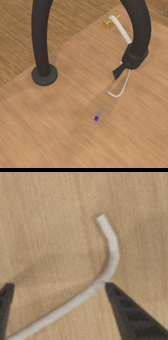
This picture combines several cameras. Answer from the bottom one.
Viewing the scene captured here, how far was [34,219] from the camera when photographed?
0.18 metres

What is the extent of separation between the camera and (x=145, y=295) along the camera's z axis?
0.22 metres

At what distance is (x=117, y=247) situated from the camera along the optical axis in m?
0.20

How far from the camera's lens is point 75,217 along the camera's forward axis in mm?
190

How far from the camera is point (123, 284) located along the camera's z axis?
8.31 inches

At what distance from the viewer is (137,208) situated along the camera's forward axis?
199 mm
